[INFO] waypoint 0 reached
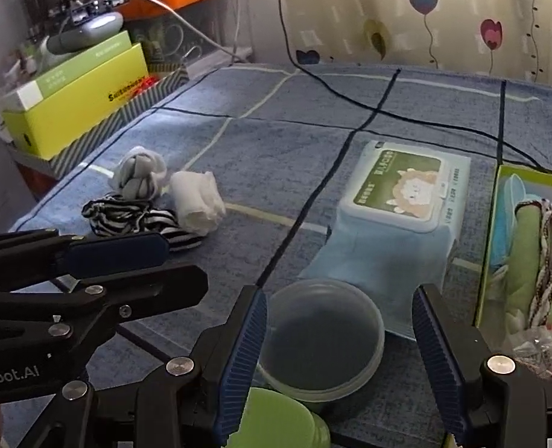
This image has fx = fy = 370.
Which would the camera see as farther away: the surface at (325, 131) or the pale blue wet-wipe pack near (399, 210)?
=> surface at (325, 131)
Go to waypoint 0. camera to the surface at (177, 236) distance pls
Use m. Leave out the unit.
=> 0.316
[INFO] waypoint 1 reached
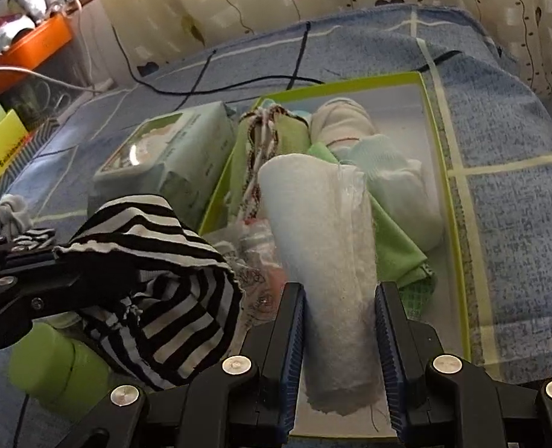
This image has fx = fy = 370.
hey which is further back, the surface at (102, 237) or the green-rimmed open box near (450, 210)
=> green-rimmed open box near (450, 210)
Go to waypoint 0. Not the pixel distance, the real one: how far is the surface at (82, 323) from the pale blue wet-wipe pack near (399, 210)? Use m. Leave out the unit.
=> 0.187
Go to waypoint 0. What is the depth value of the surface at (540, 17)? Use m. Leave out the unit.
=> 0.394
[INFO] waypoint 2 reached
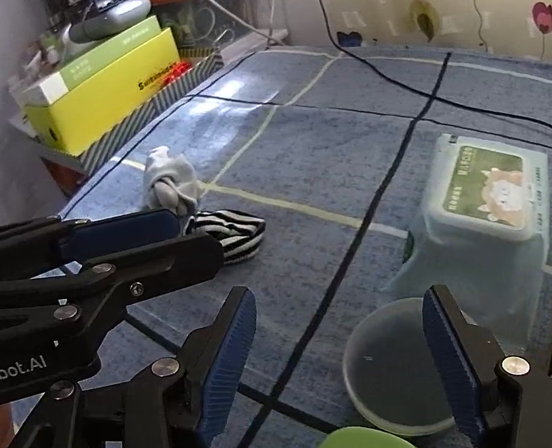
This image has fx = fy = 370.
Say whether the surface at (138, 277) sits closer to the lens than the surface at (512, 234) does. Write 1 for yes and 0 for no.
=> 1
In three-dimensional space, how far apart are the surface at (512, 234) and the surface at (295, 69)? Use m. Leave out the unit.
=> 0.443
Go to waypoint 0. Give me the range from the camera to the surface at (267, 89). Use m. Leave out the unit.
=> 0.553
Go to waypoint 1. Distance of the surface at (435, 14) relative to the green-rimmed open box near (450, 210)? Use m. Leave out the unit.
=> 0.377
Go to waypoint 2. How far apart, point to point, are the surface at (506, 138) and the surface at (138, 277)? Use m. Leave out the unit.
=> 0.363
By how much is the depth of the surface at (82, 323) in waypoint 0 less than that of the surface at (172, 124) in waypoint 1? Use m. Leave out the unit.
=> 0.191
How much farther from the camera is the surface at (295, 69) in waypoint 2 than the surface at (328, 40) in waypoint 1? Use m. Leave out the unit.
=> 0.072
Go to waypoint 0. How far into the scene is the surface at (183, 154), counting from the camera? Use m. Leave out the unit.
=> 0.454
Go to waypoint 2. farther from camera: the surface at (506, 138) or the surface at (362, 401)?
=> surface at (506, 138)
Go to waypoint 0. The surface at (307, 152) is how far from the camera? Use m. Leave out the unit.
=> 0.406
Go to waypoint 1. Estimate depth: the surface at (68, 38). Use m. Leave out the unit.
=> 0.713
